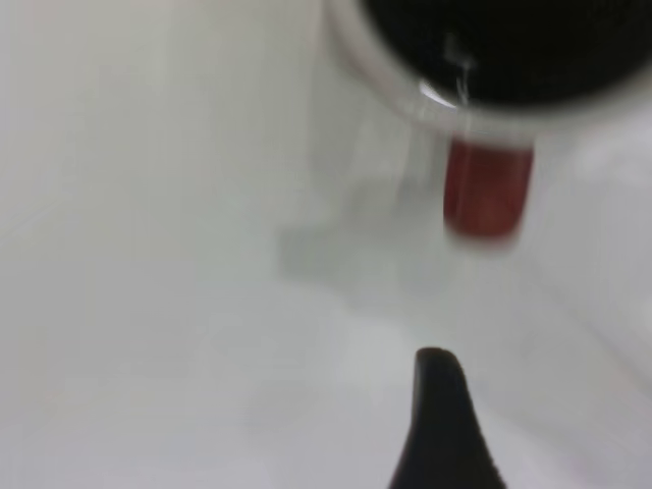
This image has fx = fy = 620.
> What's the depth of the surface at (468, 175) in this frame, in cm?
20.0 centimeters.
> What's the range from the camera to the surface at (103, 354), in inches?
11.7 inches.
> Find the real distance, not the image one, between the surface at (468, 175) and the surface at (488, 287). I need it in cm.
7.2 centimeters.
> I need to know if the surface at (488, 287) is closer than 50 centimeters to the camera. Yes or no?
Yes.
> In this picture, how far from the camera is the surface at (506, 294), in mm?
257 millimeters.
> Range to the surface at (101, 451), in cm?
31.8 centimeters.
